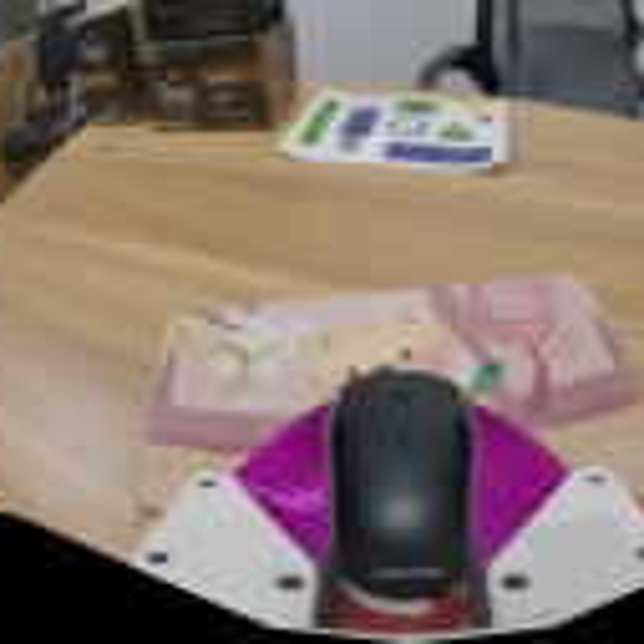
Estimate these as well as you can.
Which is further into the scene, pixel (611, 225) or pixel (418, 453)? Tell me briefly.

Looks like pixel (611, 225).

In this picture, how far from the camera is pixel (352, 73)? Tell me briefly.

Maybe 150.6cm.

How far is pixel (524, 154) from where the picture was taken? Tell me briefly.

About 34.1cm.

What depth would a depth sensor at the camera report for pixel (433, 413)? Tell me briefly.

Roughly 13.9cm from the viewpoint.

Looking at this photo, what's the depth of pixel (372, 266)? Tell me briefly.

Approximately 28.1cm.

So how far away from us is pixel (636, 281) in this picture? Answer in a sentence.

I'd estimate 23.9cm.

